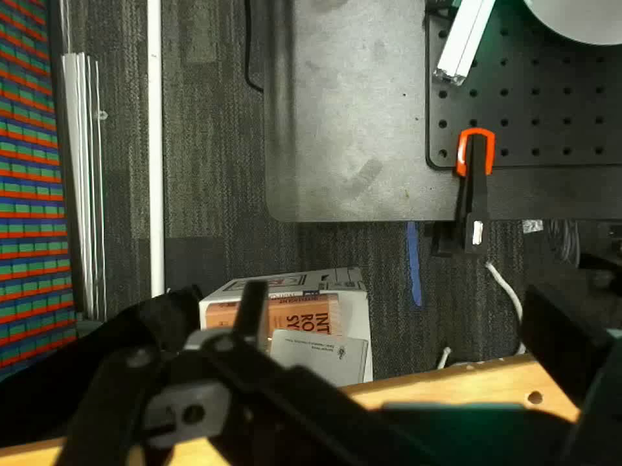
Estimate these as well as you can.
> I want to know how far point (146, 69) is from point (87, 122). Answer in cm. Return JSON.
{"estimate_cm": 20.7}
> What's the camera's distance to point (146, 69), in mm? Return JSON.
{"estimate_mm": 1266}
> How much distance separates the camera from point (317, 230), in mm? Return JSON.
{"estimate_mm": 1229}
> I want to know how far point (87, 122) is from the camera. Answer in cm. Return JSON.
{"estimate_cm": 125.4}
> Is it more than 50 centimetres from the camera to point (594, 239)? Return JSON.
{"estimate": true}
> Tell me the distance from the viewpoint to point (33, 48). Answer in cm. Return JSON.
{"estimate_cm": 115.3}
